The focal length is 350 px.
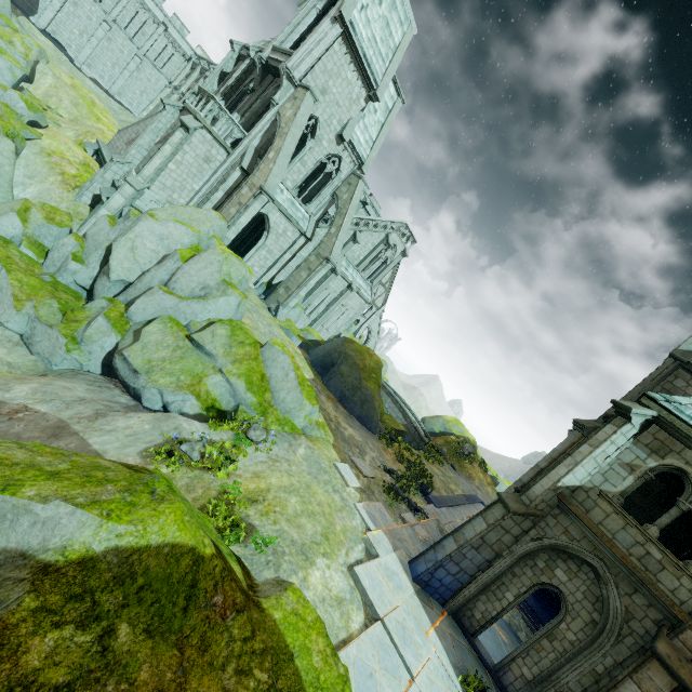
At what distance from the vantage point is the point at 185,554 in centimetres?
317

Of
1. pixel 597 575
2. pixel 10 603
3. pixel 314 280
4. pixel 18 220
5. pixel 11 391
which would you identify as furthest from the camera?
pixel 314 280

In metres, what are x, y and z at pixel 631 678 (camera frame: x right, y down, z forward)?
(6.42, 7.46, 7.76)

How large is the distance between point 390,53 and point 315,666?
3018cm

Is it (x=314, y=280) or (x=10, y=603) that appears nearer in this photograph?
(x=10, y=603)

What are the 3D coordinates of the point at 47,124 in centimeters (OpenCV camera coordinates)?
(-2047, -1514, 2369)

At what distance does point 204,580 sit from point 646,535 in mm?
10897

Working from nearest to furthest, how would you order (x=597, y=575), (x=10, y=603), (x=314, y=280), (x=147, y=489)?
(x=10, y=603), (x=147, y=489), (x=597, y=575), (x=314, y=280)

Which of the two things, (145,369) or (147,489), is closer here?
(147,489)

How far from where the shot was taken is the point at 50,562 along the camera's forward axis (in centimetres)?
275

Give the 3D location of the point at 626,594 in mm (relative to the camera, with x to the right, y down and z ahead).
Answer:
(7020, 6208, 8656)

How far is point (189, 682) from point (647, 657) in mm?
10461

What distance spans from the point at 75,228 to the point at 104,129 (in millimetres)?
17372

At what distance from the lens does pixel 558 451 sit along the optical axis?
18297mm

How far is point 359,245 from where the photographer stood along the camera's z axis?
3253cm

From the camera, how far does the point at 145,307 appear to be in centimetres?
1470

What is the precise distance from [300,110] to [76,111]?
2339 cm

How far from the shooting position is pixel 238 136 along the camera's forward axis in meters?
21.1

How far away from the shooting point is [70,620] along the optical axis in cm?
248

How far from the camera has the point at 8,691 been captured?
2.10 metres

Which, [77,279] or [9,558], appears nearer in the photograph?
[9,558]

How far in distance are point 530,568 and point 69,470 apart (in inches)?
454

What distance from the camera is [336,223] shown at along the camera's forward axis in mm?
25172
